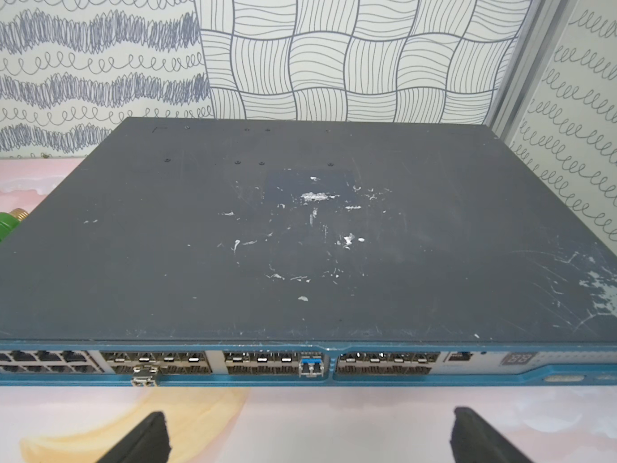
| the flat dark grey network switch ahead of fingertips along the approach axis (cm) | 15 |
